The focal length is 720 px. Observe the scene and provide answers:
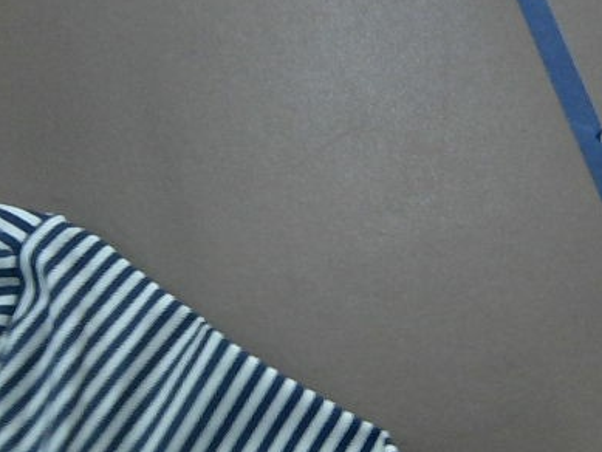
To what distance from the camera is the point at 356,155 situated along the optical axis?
23.5cm

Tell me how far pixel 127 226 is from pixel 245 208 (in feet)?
0.126

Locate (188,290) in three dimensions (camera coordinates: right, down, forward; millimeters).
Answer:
(-35, 20, 224)

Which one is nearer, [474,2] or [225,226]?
[225,226]

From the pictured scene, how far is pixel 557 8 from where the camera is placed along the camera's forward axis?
24.8 cm

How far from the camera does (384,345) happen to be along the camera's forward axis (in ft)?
0.704

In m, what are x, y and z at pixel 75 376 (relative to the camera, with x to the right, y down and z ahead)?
(-0.065, 0.043, 0.208)

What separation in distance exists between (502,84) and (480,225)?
0.169ft

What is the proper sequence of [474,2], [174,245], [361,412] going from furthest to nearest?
1. [474,2]
2. [174,245]
3. [361,412]

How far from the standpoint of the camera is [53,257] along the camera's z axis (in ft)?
0.730

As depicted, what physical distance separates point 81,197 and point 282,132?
0.070 m

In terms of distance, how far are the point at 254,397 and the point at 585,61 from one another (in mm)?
156

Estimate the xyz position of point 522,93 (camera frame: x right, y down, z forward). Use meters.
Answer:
(0.074, -0.045, 0.238)

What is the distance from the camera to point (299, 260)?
22.5cm

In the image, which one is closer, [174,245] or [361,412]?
[361,412]

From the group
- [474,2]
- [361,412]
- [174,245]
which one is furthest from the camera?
[474,2]

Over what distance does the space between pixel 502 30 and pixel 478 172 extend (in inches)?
2.17

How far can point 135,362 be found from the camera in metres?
0.212

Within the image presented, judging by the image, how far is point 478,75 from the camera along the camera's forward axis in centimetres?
24.2

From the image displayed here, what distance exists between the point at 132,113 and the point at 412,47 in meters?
0.100

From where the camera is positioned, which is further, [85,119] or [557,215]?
[85,119]

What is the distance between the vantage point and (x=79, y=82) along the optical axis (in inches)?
9.87

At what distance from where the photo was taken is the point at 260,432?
0.675 ft
